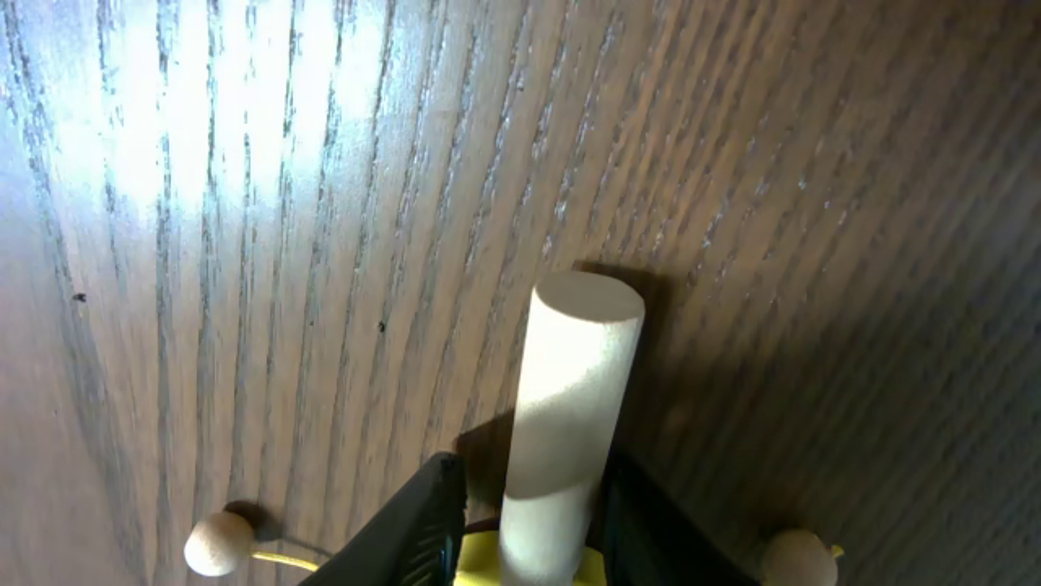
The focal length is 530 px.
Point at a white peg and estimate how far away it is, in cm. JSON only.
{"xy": [568, 391], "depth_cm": 7.1}
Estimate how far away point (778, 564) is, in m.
0.091
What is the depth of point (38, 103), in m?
0.078
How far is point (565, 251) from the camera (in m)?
0.079
